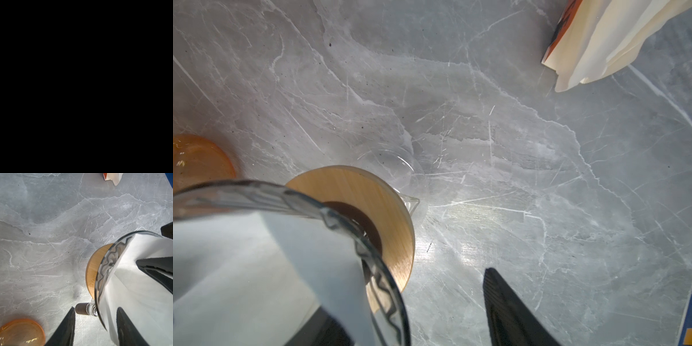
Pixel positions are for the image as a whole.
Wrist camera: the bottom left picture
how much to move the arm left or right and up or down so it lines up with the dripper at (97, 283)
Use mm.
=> The move is 2 mm right and 29 mm up.
